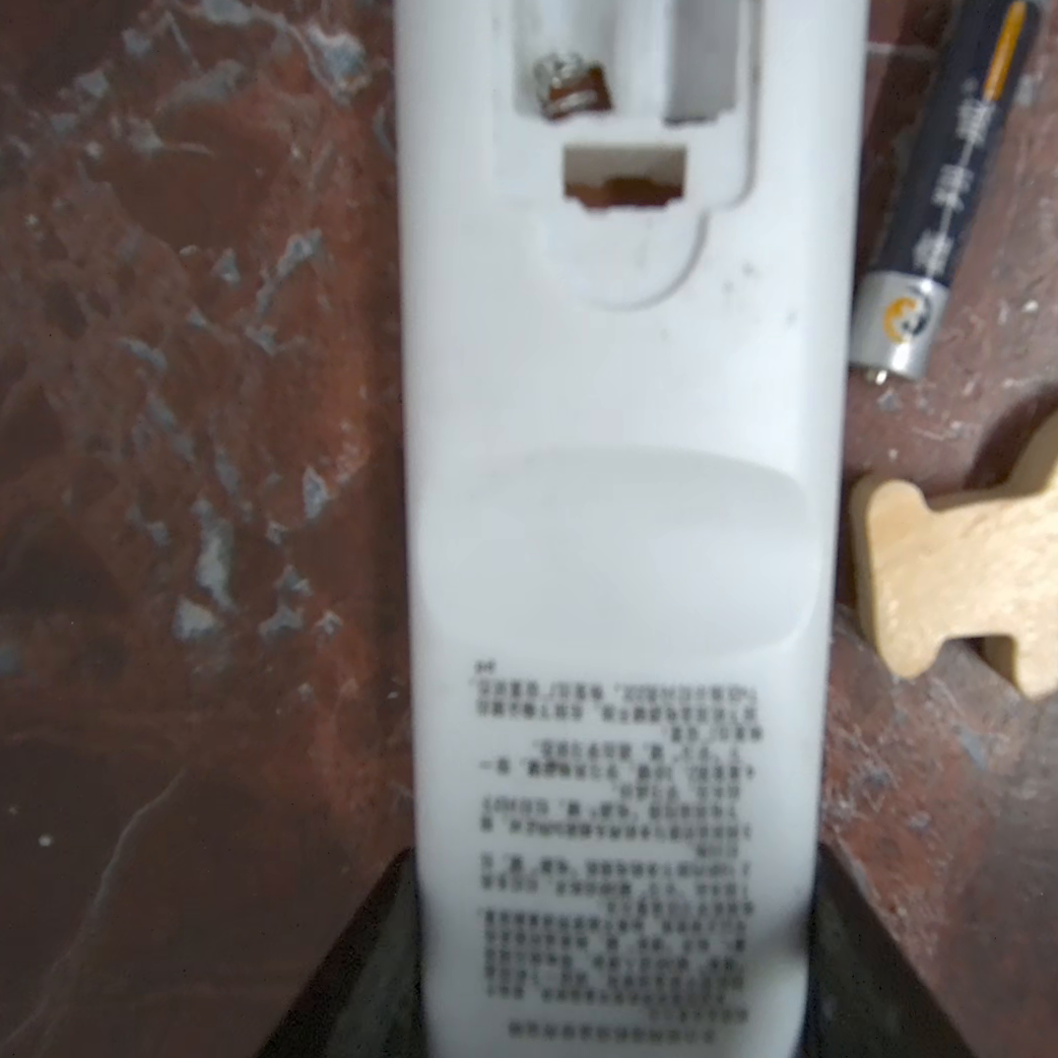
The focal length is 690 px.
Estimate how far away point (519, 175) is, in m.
0.069
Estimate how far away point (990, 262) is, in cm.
8.5
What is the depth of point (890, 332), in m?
0.079
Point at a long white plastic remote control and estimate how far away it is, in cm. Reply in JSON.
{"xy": [633, 39], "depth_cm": 7.2}
